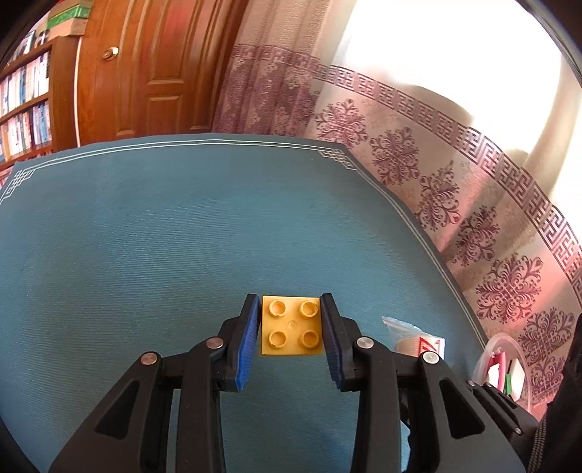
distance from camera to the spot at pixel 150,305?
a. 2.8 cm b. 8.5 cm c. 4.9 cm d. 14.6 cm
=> d. 14.6 cm
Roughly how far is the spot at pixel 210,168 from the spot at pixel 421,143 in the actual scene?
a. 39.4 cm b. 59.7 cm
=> a. 39.4 cm
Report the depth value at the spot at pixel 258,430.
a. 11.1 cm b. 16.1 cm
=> a. 11.1 cm
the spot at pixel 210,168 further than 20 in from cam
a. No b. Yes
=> a. No
